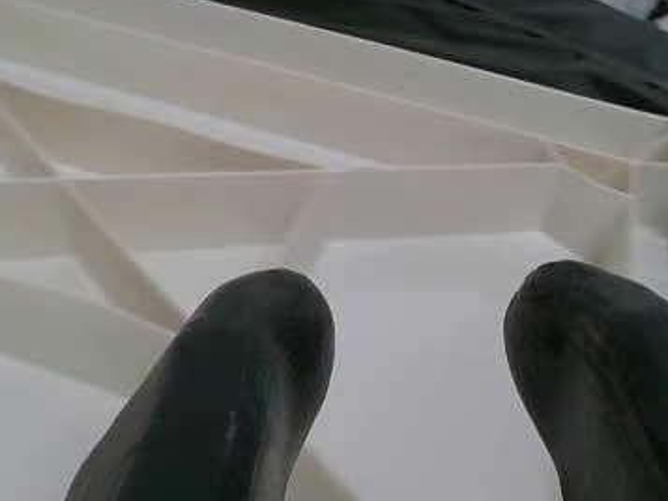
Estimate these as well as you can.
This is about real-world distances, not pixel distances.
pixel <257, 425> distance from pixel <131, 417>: 11 mm
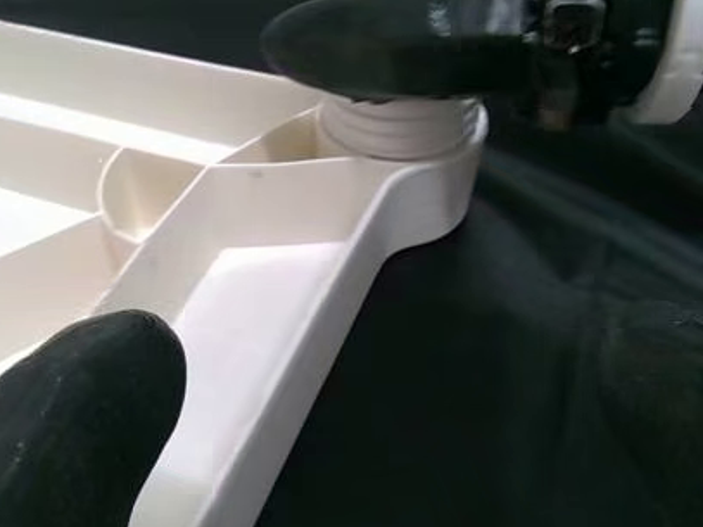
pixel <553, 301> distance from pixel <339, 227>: 80 mm
